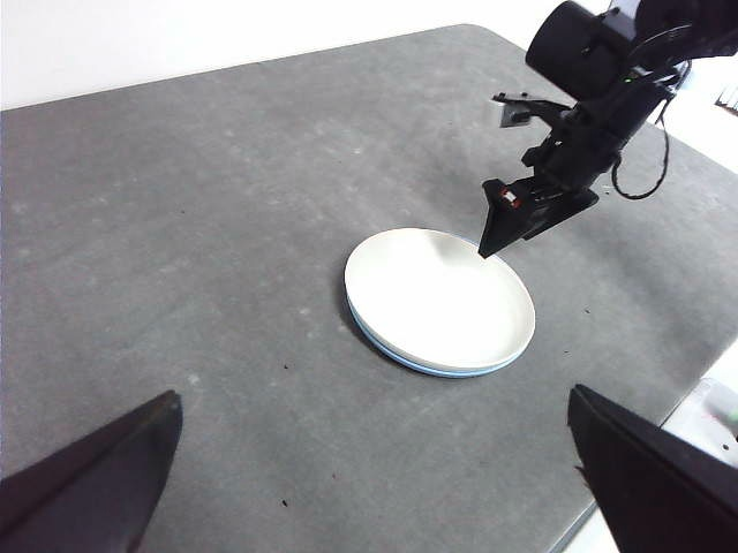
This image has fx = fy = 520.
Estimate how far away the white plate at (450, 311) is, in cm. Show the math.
True size: about 19.8 cm
Edges: (349, 259), (524, 347)
Size in the image = sqrt((524 - 349)^2 + (347 - 259)^2) = 196 px
Depth = focal length * true size / size in the image = 520 * 19.8 / 196 = 52.5 cm
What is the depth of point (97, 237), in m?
0.56
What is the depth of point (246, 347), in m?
0.49
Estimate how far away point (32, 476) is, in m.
0.09
